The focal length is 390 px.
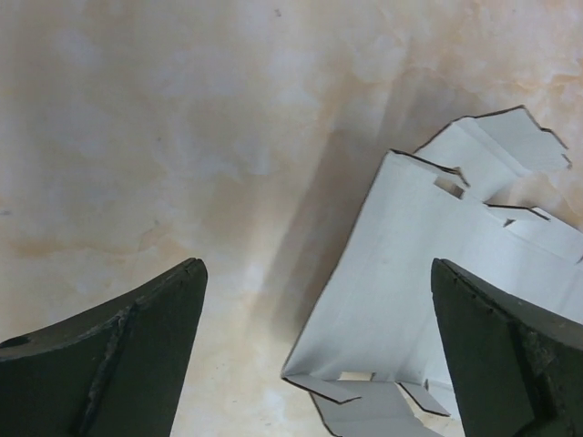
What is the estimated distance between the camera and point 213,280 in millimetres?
201

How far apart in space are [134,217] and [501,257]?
0.734 ft

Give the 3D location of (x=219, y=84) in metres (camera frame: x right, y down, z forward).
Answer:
(-0.032, -0.061, 0.179)

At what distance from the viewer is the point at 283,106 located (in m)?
0.19

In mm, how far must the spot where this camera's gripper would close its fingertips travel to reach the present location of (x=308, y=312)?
80

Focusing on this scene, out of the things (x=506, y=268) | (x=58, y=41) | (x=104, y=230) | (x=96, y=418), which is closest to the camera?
(x=96, y=418)

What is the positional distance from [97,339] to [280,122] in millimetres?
135

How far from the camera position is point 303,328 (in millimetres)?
206

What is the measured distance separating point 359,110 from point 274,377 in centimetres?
15.5

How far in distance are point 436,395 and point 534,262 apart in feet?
0.38

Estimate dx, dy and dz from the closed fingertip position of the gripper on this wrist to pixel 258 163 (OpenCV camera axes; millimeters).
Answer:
(-26, -46, 44)

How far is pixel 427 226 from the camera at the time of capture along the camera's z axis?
22.9cm

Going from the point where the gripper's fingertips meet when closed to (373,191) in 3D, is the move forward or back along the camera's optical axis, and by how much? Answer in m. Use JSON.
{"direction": "forward", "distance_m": 0.058}

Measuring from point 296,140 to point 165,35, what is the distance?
0.07 meters

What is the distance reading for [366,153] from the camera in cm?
20.7

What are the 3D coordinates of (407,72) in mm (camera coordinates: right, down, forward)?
(61, -77, 203)

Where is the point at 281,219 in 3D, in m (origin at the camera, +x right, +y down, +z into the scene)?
(-0.005, 0.001, 0.203)

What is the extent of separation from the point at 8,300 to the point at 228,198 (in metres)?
0.10

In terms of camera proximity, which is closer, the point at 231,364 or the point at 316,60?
the point at 316,60

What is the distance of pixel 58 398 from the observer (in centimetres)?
7.0

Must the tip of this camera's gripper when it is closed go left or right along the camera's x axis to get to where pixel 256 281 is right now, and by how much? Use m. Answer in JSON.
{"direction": "left", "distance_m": 0.028}

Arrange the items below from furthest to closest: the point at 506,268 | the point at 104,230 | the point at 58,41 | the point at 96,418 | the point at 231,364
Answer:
1. the point at 506,268
2. the point at 231,364
3. the point at 104,230
4. the point at 58,41
5. the point at 96,418

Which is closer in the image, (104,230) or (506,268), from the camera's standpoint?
(104,230)

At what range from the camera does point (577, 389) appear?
0.06m

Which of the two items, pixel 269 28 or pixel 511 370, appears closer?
pixel 511 370

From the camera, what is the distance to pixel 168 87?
6.86 inches

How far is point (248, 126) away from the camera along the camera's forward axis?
0.615 ft
